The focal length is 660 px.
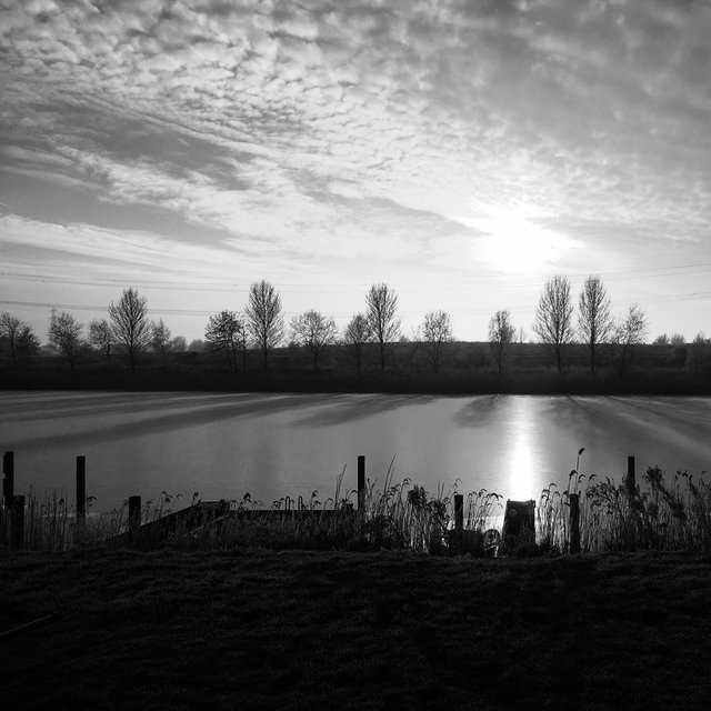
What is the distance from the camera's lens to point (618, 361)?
162 ft

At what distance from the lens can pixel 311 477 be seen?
11.5m

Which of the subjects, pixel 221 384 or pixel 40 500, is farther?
pixel 221 384

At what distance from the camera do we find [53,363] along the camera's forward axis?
66.7 m

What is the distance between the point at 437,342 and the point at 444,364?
334 centimetres

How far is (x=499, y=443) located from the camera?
15734mm

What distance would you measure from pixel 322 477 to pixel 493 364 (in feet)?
152

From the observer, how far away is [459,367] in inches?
2188

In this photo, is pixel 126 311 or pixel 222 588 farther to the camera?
pixel 126 311

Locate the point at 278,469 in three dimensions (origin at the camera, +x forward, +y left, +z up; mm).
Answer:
(12305, 1438, -2120)

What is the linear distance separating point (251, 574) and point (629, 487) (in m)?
4.25

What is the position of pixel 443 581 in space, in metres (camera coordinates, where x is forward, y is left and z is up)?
(4.73, -0.63, -1.62)

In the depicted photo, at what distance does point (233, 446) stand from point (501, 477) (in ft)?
22.1

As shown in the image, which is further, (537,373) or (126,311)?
(126,311)

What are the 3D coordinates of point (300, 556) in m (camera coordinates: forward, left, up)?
(5.63, 0.47, -1.71)

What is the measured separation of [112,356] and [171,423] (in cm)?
5227

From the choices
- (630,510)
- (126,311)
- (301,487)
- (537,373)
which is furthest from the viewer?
(126,311)

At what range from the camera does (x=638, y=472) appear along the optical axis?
1130 centimetres

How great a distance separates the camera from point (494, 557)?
6.15 meters

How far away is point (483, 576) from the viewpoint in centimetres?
480

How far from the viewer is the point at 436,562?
5.27 meters

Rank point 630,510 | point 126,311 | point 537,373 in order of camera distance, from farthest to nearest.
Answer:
point 126,311, point 537,373, point 630,510

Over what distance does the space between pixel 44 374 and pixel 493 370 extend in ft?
105
